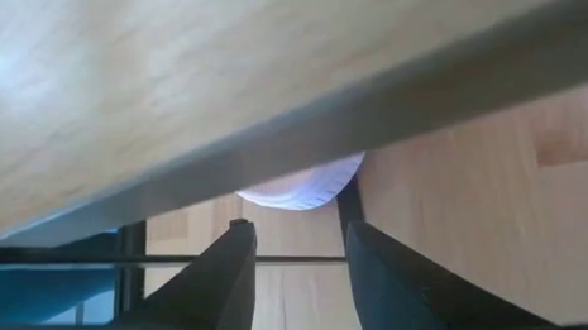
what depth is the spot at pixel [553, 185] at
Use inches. It's about 5.8in away.
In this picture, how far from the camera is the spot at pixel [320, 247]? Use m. Around 0.199m.
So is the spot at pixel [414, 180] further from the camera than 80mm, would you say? yes
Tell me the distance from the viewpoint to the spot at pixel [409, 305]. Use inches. 2.9in.
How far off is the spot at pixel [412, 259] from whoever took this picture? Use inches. Somewhere near 3.2in.
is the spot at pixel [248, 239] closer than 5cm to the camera no
